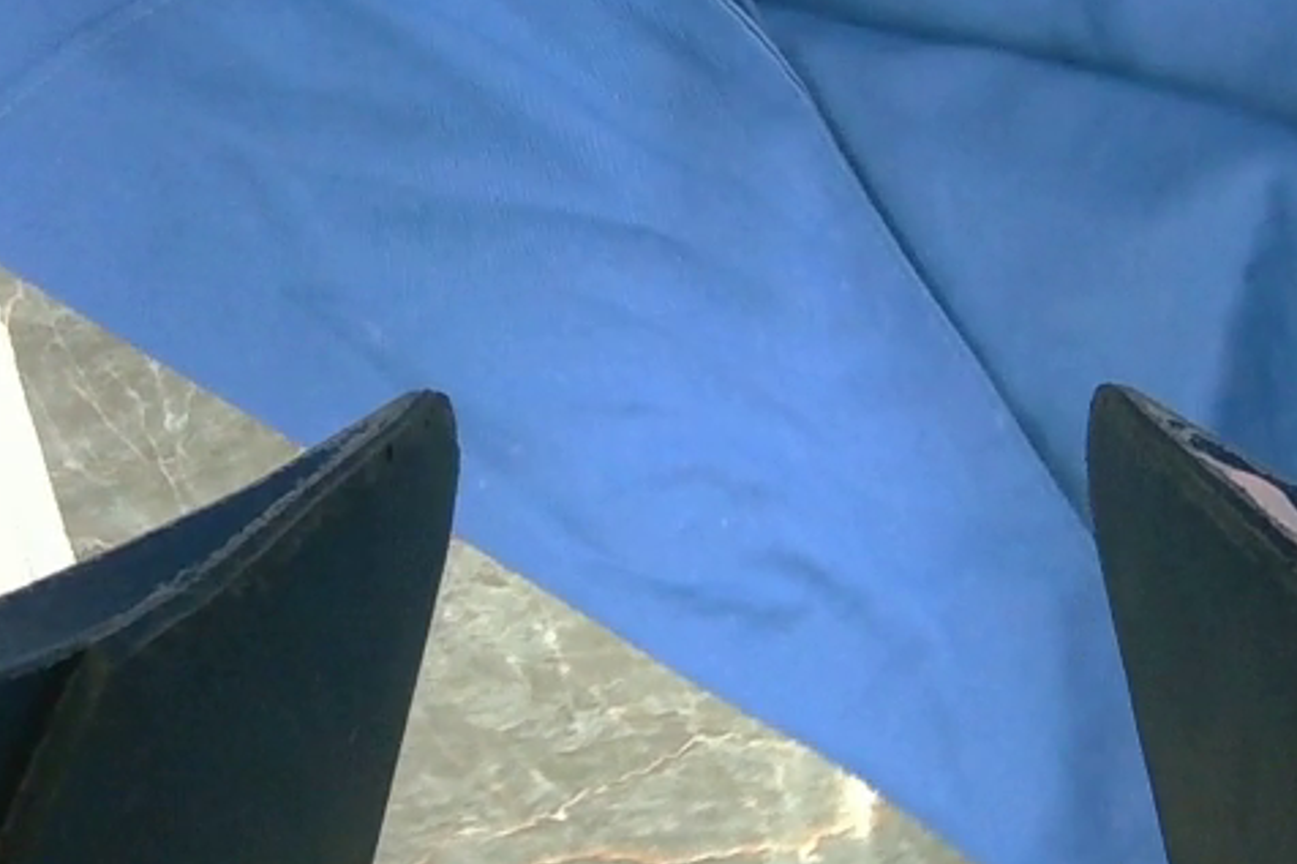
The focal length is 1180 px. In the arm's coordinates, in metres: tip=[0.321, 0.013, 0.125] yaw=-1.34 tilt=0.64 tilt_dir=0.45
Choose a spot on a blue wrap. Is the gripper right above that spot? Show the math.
Blue wrap: pixel (742, 36)
Spot straight below the gripper: (846, 242)
Error right in the picture ≈ -0.022 m
Error up in the picture ≈ 0.041 m
Picture right, in the arm's axes = (cos(yaw), sin(yaw)) = (cos(-1.34), sin(-1.34)) = (0.229, -0.973)
Picture up, in the arm's axes = (-sin(yaw), cos(yaw)) = (0.973, 0.229)
Move = error right × picture right + error up × picture up = -0.022 × (0.229, -0.973) + 0.041 × (0.973, 0.229) = (0.035, 0.031) m
Goal = tip + move = (0.321, 0.013) + (0.035, 0.031) = (0.356, 0.044) m
Distance to move = √(0.035² + 0.031²) = 0.047 m
Lined up (within 0.02 m)? 0.047 ≥ 0.02, so no
